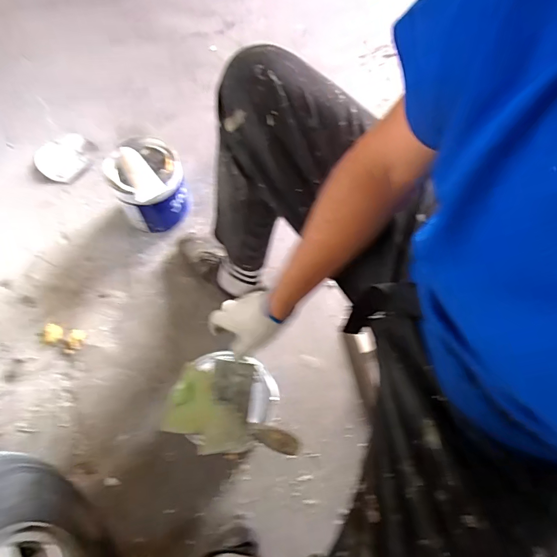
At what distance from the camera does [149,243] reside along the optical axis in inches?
36.09

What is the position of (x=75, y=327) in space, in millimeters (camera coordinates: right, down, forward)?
(-424, 102, 834)

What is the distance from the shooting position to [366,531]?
338 millimetres

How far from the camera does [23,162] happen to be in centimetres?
102.3

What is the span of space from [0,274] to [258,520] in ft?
2.488

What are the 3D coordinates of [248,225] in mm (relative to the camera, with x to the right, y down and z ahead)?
(-49, -85, 640)

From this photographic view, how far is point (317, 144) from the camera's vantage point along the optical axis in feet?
1.604

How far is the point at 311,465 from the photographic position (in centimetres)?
73.4

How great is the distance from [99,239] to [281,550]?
73.7 cm

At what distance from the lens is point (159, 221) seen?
0.897 m

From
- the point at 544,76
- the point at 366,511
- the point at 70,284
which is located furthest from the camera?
the point at 70,284

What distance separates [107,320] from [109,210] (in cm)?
28.5

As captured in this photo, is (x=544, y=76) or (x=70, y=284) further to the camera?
(x=70, y=284)

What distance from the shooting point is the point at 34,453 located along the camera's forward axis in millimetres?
731

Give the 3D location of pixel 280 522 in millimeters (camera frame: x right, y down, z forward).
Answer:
(4, 421, 691)

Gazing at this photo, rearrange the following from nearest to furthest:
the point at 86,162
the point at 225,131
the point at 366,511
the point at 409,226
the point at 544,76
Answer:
the point at 544,76, the point at 366,511, the point at 409,226, the point at 225,131, the point at 86,162

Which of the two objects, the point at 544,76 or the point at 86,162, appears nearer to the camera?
the point at 544,76

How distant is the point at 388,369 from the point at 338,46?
3.697 feet

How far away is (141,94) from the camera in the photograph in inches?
43.30

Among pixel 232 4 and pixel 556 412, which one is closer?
pixel 556 412

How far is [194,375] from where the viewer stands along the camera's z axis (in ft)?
2.068

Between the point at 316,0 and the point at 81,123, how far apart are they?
2.870 feet

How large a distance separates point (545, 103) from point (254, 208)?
434mm
